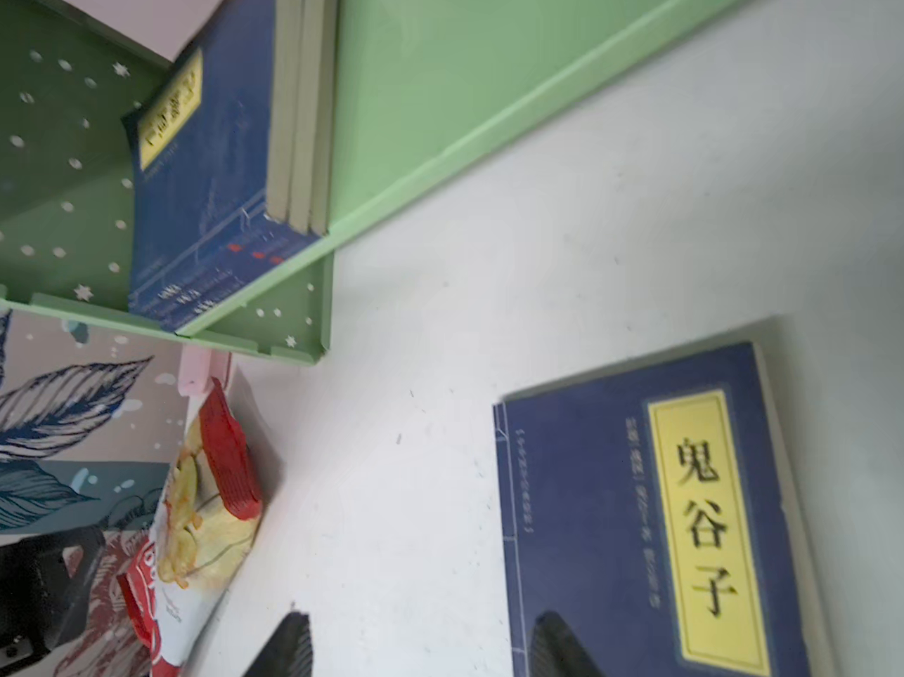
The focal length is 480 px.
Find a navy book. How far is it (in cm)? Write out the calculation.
Location: (641, 481)
Edges: (508, 592), (810, 565)
Apparent span = sqrt((810 - 508)^2 + (592 - 565)^2) = 303 px
Physical span: about 12.9 cm
Depth = focal length * physical span / apparent span = 480 * 12.9 / 303 = 20.4 cm
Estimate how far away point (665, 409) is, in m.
0.199
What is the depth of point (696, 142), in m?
0.220
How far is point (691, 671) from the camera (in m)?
0.172
